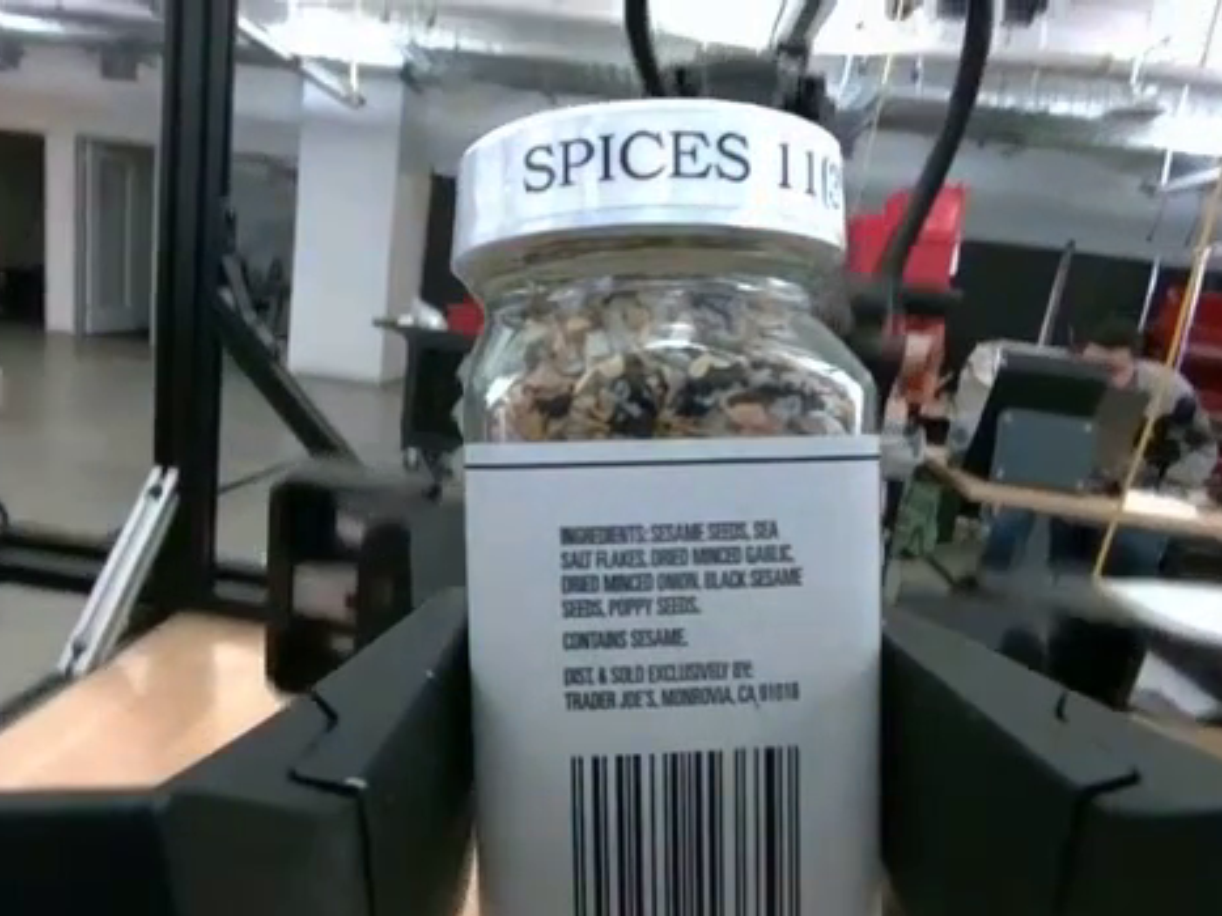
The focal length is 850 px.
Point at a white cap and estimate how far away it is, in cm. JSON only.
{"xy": [658, 166], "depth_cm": 8.0}
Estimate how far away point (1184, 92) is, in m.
4.070
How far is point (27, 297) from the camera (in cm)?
477.2
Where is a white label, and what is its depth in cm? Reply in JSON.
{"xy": [676, 558], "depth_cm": 8.0}
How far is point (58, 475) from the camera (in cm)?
310.2
